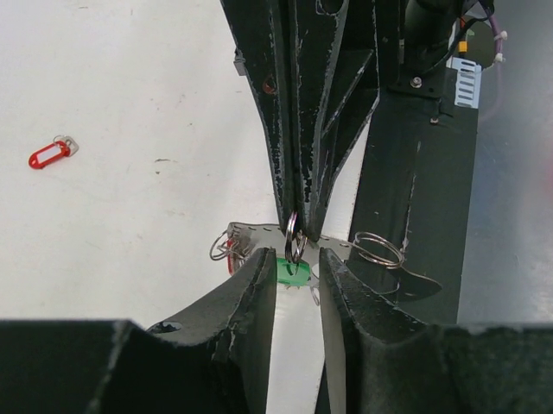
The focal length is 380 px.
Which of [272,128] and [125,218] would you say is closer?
[272,128]

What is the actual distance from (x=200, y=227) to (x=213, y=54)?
0.230 meters

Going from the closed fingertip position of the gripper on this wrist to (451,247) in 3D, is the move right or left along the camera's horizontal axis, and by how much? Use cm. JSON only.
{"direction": "right", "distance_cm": 18.7}

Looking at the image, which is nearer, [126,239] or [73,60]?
[126,239]

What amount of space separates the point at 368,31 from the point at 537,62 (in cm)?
46.0

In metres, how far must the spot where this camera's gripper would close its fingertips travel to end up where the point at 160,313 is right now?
0.298

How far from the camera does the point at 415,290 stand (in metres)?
0.393

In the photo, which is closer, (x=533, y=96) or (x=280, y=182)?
(x=280, y=182)

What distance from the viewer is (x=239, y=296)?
0.309 feet

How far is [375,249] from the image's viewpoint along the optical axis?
40.9 centimetres

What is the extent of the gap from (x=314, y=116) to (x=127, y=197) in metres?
0.366

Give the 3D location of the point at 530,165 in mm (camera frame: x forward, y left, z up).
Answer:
(426, -304, 50)

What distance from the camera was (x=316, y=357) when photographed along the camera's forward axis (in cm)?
38.0

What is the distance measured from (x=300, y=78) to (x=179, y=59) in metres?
0.421

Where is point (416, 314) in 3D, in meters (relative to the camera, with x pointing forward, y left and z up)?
(0.386, -0.148, -0.114)

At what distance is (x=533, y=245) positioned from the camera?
0.400 meters

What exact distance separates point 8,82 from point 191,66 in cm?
23.3

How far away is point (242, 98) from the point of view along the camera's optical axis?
47.0cm

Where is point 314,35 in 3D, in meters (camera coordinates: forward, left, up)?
(0.116, -0.012, 0.053)

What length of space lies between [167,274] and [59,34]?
36.0cm

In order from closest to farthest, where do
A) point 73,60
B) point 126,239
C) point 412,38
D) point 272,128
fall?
1. point 272,128
2. point 126,239
3. point 412,38
4. point 73,60

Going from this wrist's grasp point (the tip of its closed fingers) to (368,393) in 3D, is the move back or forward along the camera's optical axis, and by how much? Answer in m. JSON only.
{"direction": "back", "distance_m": 0.097}

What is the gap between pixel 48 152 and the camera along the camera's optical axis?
0.459 metres

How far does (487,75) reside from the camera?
464 mm

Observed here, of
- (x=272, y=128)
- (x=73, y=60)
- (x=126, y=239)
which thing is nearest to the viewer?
(x=272, y=128)

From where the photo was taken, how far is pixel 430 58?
46.7 cm

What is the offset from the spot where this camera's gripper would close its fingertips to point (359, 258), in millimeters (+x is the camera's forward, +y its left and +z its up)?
(259, -83, -37)
